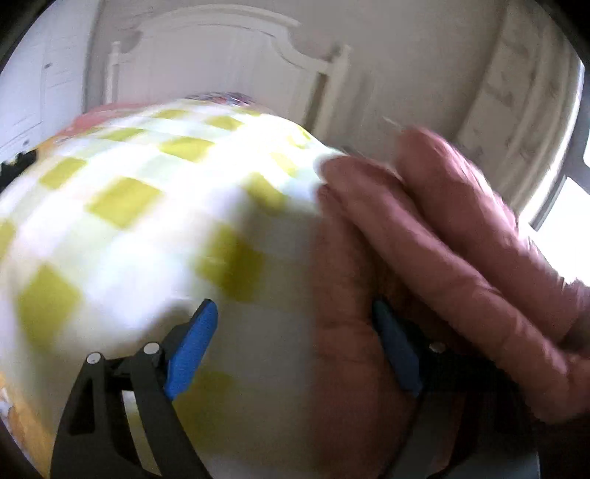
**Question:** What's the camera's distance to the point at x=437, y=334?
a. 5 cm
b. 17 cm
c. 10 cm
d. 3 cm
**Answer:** c.

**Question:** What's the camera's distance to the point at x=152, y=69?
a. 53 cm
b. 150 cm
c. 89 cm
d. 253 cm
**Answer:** c.

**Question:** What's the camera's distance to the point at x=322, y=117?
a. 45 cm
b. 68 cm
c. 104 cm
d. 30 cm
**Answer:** c.

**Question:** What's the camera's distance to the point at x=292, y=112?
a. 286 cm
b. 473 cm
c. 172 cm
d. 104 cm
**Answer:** d.

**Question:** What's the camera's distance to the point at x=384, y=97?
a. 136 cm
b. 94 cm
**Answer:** b.

